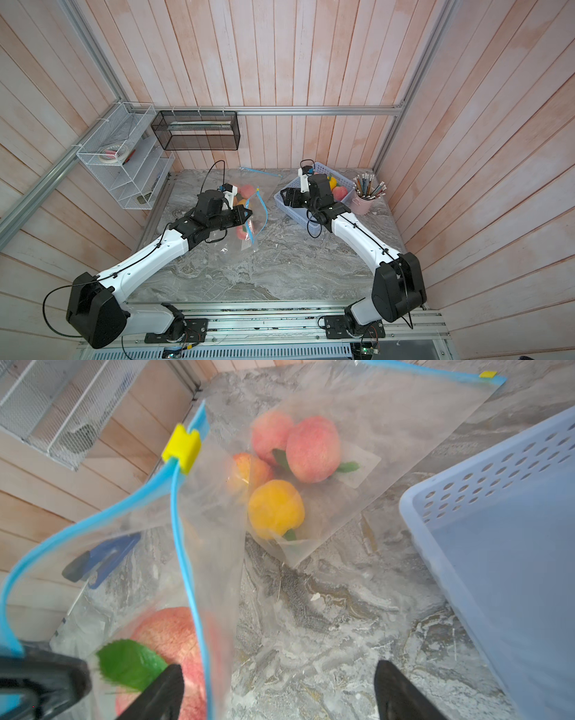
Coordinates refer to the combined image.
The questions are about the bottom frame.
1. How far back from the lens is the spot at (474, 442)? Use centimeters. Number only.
27.9
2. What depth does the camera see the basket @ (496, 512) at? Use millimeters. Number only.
244
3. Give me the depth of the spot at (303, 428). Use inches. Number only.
12.2
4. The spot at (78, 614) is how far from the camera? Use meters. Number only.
0.471
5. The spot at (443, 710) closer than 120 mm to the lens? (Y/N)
N
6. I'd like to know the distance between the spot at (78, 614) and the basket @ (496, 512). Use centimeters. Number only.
71.4
